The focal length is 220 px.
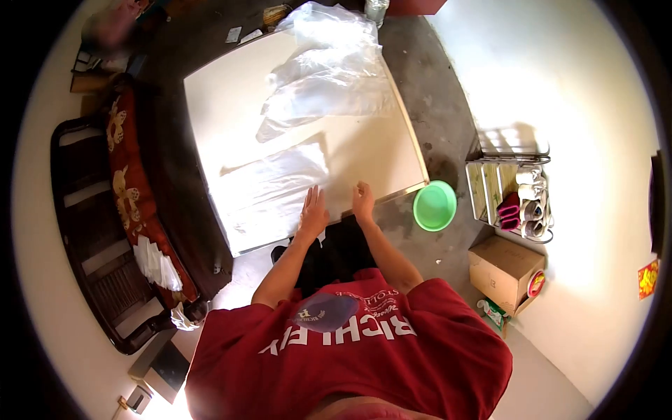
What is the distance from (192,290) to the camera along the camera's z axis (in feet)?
3.219

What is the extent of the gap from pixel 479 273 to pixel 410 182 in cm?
110.7

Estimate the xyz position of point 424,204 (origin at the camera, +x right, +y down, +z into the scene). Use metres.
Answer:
(0.541, -0.008, 1.256)

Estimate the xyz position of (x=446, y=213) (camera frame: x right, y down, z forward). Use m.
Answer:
(0.727, 0.053, 1.292)

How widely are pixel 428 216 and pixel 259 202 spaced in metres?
1.019

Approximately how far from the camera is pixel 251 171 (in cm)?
71.4

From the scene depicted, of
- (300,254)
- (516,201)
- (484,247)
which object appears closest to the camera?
(300,254)

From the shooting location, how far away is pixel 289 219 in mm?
754

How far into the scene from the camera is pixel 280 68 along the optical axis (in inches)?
25.10

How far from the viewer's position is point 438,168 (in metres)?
1.362

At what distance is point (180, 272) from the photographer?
3.110ft

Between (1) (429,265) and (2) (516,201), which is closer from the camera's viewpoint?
(2) (516,201)

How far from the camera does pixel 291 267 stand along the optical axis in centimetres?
48.2

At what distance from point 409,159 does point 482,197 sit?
1.008 meters

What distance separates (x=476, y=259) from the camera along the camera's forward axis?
50.88 inches

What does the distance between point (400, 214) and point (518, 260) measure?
1178mm

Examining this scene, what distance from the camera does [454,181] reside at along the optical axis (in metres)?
1.337

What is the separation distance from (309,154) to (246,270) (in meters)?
1.058

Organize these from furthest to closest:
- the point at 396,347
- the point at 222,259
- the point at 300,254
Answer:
the point at 222,259, the point at 300,254, the point at 396,347

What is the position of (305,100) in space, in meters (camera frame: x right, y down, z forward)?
(-0.108, -0.366, 0.680)

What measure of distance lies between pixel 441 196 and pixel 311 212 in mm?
985

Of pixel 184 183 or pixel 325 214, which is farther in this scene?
pixel 184 183

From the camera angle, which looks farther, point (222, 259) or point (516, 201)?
point (222, 259)
